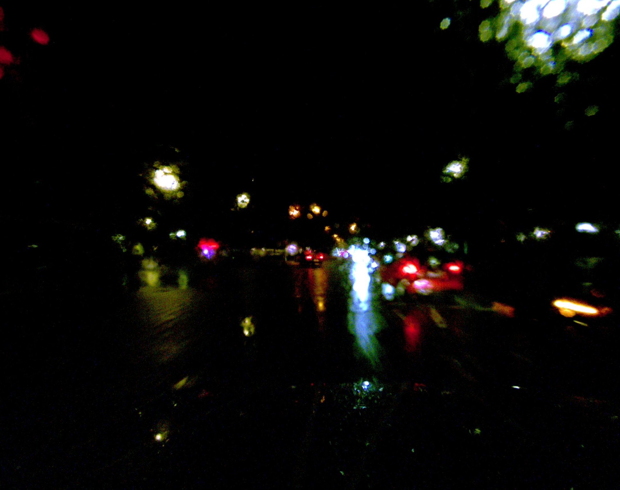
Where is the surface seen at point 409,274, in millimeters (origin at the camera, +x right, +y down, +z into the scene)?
(2752, 809, 6956)

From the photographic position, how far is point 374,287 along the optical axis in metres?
10.3

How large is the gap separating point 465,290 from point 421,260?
56.6 inches

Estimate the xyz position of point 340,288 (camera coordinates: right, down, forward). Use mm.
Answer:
(1274, 1790, 10475)

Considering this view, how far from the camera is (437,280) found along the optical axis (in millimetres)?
6736

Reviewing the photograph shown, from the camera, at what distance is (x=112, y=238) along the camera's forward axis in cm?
1047

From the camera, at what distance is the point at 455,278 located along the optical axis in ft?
22.5

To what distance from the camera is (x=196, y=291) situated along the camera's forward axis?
11.2 m

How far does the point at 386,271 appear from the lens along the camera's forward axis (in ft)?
29.4

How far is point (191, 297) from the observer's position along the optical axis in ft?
31.6

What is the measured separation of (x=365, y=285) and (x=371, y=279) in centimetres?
174

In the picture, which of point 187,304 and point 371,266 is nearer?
point 187,304

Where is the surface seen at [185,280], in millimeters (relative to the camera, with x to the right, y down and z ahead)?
(-8148, 2294, 17200)

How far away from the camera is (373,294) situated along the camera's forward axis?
8.84 metres

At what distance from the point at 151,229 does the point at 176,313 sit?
230 ft

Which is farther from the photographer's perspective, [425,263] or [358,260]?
[358,260]

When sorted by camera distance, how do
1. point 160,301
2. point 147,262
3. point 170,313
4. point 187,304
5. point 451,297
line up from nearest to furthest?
1. point 451,297
2. point 170,313
3. point 187,304
4. point 160,301
5. point 147,262

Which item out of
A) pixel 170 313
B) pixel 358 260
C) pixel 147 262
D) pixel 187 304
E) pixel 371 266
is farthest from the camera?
pixel 358 260

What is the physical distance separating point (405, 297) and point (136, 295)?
9.73 m

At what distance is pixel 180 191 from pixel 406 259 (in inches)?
2934

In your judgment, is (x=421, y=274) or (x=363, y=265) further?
(x=363, y=265)

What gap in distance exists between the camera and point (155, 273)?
22158mm

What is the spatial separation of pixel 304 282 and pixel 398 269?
20.8ft
